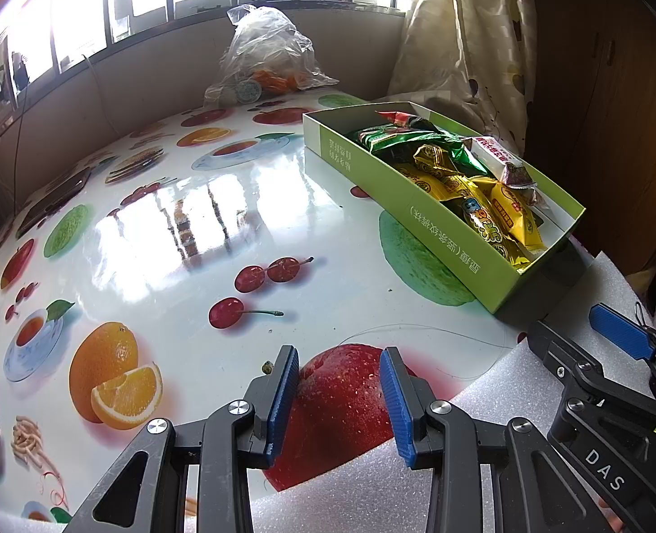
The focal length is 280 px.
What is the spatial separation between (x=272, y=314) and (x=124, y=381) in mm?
96

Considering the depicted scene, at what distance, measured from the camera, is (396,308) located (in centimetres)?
14.4

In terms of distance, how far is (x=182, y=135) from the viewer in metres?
0.344

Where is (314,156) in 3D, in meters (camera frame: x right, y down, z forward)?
(-0.014, -0.109, 0.258)

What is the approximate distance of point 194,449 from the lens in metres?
0.060

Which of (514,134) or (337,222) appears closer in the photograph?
(337,222)

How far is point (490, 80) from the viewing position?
17.18 inches

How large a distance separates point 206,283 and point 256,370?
6.5 cm

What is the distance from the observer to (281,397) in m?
0.083

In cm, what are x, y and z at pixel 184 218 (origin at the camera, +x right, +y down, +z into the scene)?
(-11.5, -4.0, 20.0)

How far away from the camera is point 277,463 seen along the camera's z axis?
94 mm

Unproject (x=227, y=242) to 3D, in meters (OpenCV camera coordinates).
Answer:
(-0.068, -0.017, 0.179)

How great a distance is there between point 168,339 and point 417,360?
13.2 centimetres

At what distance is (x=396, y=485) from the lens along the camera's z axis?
0.268ft

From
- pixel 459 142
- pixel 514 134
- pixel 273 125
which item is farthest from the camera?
pixel 514 134

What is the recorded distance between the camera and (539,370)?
108 mm

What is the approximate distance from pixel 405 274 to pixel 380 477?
11.1cm

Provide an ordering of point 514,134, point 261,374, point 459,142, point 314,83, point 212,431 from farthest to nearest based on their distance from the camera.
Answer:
point 514,134, point 314,83, point 459,142, point 261,374, point 212,431

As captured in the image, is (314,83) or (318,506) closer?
(318,506)

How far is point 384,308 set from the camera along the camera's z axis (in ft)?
0.474

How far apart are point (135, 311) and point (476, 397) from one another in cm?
19.6

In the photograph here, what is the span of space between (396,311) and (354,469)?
83 mm

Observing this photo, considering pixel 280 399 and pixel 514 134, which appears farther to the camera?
pixel 514 134
